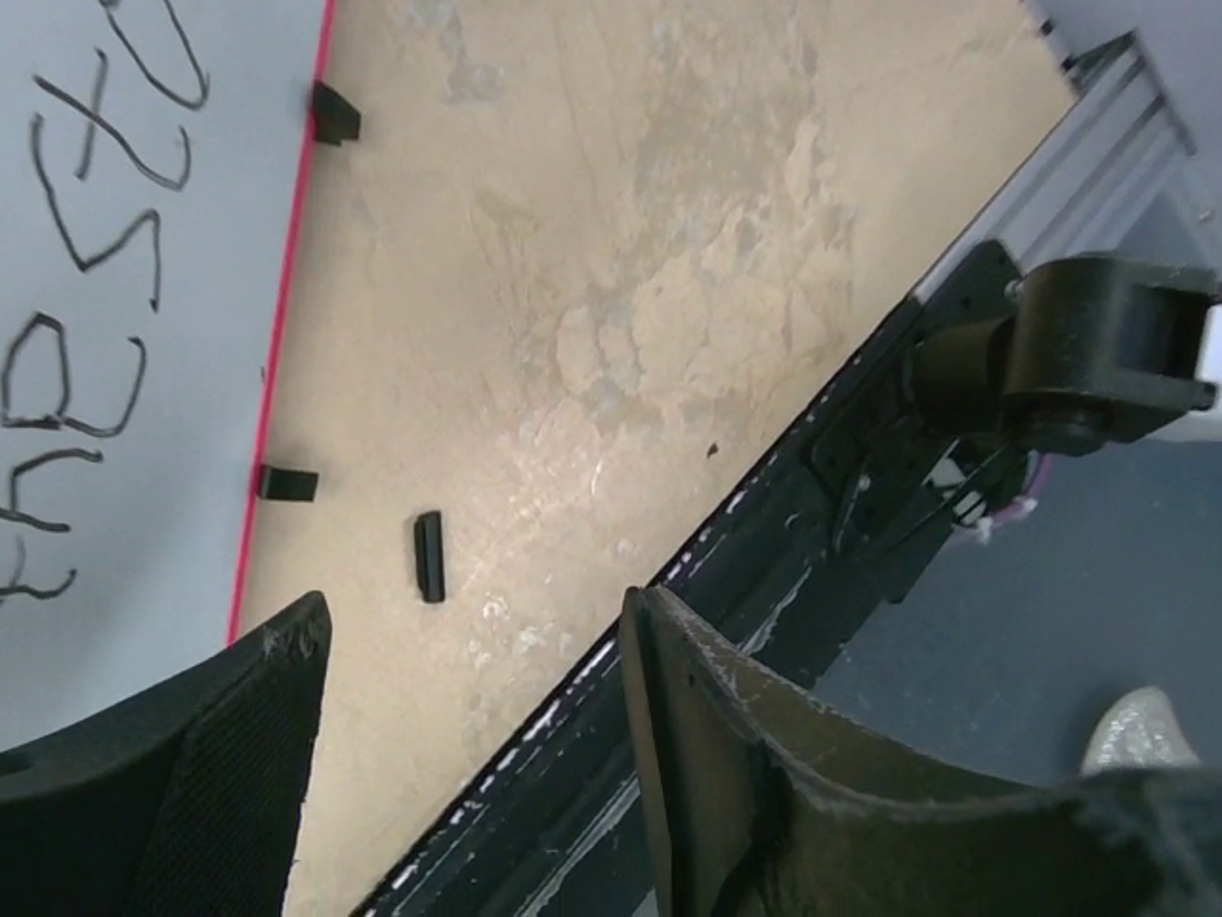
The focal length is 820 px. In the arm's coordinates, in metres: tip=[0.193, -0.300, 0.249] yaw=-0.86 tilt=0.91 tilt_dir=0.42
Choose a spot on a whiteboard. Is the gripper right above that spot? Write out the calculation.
Whiteboard: pixel (8, 167)
Spot straight below the gripper: (331, 534)
Gap right in the picture ≈ -0.100 m
Gap up in the picture ≈ 0.105 m
Picture right, in the arm's axes = (cos(yaw), sin(yaw)) = (cos(-0.86), sin(-0.86)) = (0.652, -0.758)
Picture up, in the arm's axes = (-sin(yaw), cos(yaw)) = (0.758, 0.652)
Move = gap right × picture right + gap up × picture up = -0.100 × (0.652, -0.758) + 0.105 × (0.758, 0.652) = (0.014, 0.144) m
Goal = tip + move = (0.193, -0.300) + (0.014, 0.144) = (0.207, -0.156) m
Distance to move = √(0.014² + 0.144²) = 0.145 m
Lined up (within 0.02 m)? 0.145 ≥ 0.02, so no
